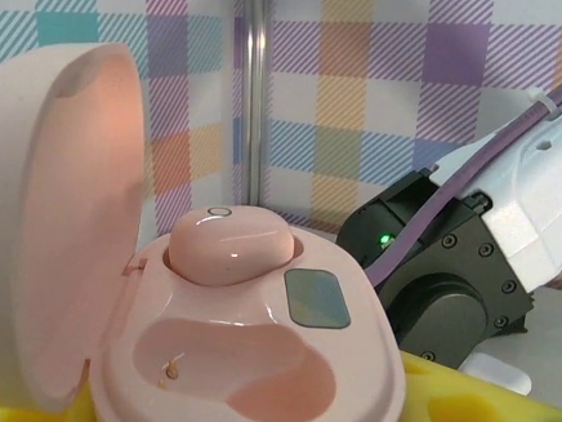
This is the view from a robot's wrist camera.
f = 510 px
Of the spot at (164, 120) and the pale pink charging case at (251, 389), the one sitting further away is the spot at (164, 120).
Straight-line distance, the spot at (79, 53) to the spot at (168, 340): 4 cm.
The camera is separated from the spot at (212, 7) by 79 cm.
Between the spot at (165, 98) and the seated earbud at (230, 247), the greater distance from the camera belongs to the spot at (165, 98).
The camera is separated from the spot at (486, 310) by 23 cm.
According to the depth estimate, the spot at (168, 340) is 7 cm from the camera.
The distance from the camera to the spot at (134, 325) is 7 cm.
